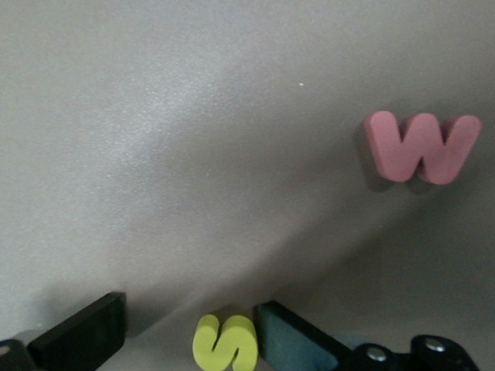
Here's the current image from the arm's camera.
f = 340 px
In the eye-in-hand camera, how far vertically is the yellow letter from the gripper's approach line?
down 0.6 cm

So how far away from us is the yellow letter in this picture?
12.7 cm

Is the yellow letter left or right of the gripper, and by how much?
right 1.0 cm

